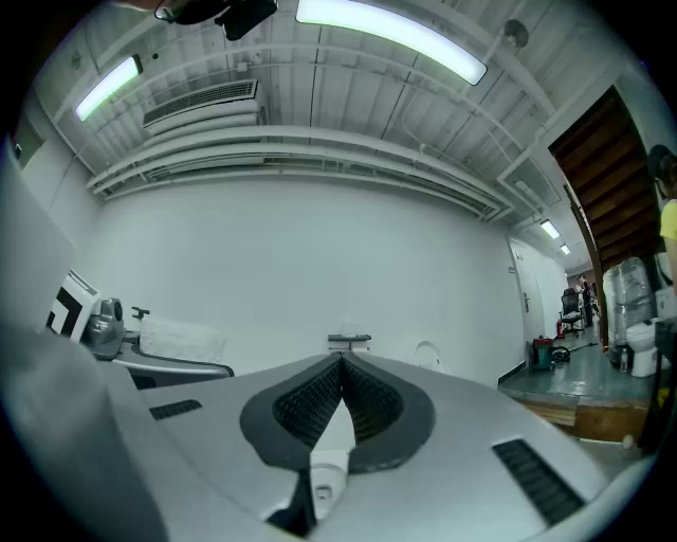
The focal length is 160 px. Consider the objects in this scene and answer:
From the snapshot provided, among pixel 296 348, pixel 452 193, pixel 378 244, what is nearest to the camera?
pixel 296 348

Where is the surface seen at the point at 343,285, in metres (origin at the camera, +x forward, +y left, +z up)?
(1.233, -0.013, -0.105)

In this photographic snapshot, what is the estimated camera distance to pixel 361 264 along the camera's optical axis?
51.77 inches

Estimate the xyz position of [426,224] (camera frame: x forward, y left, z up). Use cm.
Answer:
(160.3, -94.0, 51.9)

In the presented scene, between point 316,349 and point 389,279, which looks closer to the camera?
point 316,349

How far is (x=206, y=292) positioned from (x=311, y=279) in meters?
0.850

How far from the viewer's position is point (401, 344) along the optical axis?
1.174 meters

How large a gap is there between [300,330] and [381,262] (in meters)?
0.857

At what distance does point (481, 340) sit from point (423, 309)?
0.904 metres

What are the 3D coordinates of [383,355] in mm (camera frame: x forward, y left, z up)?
(1127, -322, -641)

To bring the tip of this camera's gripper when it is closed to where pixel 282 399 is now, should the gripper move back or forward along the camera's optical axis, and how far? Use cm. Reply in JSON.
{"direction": "back", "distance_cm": 5.0}

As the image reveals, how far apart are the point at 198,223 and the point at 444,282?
8.020ft

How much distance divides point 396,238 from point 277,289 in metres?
1.139

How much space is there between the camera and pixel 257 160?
1291 mm

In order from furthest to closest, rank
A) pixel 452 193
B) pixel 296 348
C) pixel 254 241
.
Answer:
pixel 452 193 > pixel 254 241 > pixel 296 348

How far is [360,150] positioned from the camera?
1.425 m

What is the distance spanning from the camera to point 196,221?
1161mm

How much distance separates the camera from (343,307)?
118.2 centimetres

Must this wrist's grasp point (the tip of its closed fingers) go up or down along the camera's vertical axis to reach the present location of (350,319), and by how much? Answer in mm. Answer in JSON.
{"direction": "down", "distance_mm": 302}

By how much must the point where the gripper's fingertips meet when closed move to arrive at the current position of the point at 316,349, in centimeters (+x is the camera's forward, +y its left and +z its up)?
(95.8, 17.0, -50.3)

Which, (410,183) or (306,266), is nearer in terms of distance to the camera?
(306,266)

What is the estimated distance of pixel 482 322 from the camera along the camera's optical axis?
1391 mm

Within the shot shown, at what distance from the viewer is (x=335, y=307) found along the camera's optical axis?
46.15 inches

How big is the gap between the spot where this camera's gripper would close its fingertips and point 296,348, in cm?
110.1

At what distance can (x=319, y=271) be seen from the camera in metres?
1.231

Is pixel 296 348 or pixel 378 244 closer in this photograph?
pixel 296 348

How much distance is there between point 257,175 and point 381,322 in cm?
186.3
